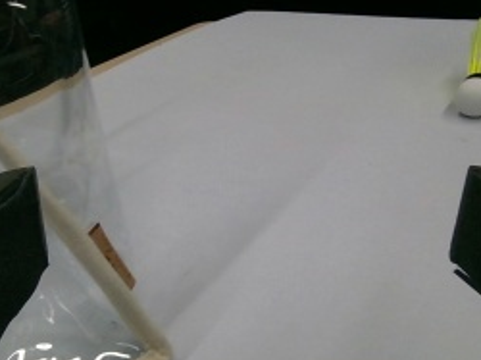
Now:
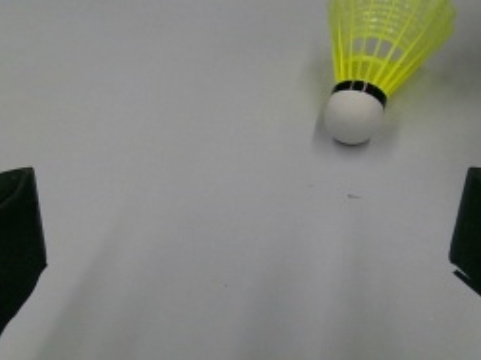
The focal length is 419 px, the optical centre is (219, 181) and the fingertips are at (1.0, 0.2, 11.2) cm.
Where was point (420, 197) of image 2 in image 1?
out of view
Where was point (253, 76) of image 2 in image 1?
[406, 78]
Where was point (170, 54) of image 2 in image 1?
[344, 64]
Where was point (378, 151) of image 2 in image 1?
out of view
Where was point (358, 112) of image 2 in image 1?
[480, 92]
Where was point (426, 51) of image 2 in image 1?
out of view
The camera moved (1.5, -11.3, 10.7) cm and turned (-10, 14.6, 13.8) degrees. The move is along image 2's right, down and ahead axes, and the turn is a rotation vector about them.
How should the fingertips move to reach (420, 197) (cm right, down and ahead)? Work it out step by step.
Match in image 1: out of view, so can't triangulate
Depth by eye: about 18.1 cm
Right of the camera = (x - centre x) * depth / focal length = (420 - 219) * 18.1 / 419 = 8.7 cm
Down from the camera = (y - centre y) * depth / focal length = (197 - 181) * 18.1 / 419 = 0.7 cm
Offset = (right, down, depth) - fingertips = (8.7, 0.7, 18.1) - (1.0, 0.2, 11.2) = (7.7, 0.5, 6.9) cm
Would closing now pinch that exact spot? no
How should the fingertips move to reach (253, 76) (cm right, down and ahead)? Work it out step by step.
Match in image 1: (406, 78)
Lens distortion: small
With the camera's turn undone = (406, 78) rotated by (10, -14.6, -13.8) degrees = (260, -23)
Parallax in y = -23 - 76 = -99 px
Pixels from centre = -23 - 181 = -204 px
Depth = (focal length * move down - pixels from centre * move ahead) / parallax = (419 * (-11.3) - (-204) * 10.7) / (-99) = (-4734.7 - (-2182.8)) / (-99) = -2551.9 / (-99) = 25.8 cm
Right of the camera = (x - centre x) * depth / focal length = (253 - 219) * 25.8 / 419 = 2.1 cm
Down from the camera = (y - centre y) * depth / focal length = (76 - 181) * 25.8 / 419 = -6.5 cm
Offset = (right, down, depth) - fingertips = (2.1, -6.5, 25.8) - (1.0, 0.2, 11.2) = (1.1, -6.7, 14.6) cm
Would closing now pinch that exact spot? no
